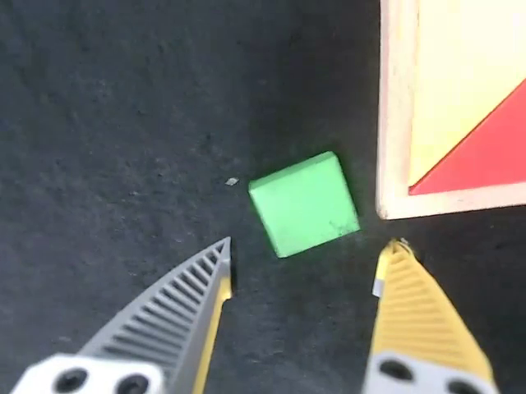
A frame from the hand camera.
What's the camera's distance to the green square, in m? Leave out the unit.
0.147

How wide is the green square, so I know how far to open the claw, in m? Leave out the unit.
0.036

